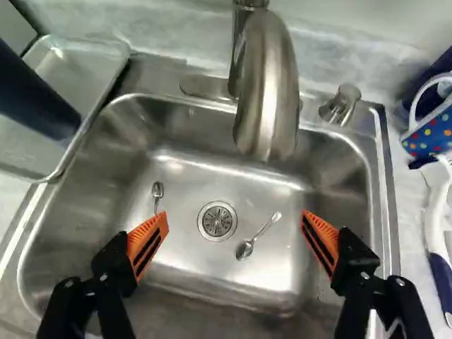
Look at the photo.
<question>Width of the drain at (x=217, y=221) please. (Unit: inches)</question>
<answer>It measures about 4.4 inches.</answer>
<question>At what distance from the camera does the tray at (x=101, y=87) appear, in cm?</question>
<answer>It's about 35.3 centimeters away.</answer>
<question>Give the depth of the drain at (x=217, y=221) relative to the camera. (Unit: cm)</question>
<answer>Roughly 48.5 centimeters from the viewpoint.</answer>
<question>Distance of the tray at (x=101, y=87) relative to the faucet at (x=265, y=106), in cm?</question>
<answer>Estimated: 40.8 centimeters.</answer>
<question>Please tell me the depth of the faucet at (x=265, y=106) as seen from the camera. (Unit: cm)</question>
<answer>Its depth is about 11.4 centimeters.</answer>
